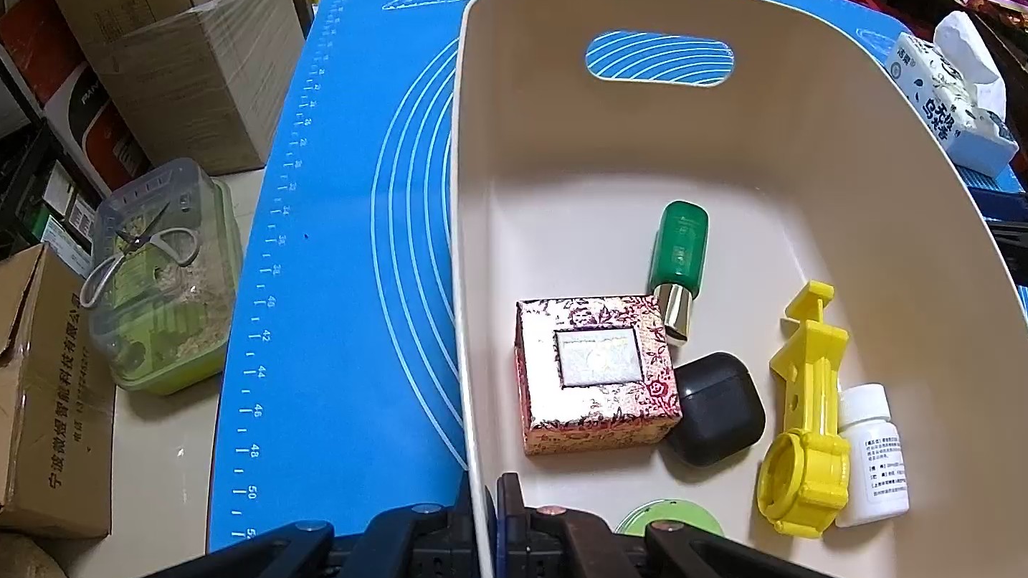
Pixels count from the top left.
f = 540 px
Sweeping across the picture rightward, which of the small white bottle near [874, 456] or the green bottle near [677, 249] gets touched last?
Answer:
The small white bottle.
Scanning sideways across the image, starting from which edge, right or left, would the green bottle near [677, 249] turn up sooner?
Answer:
Right.
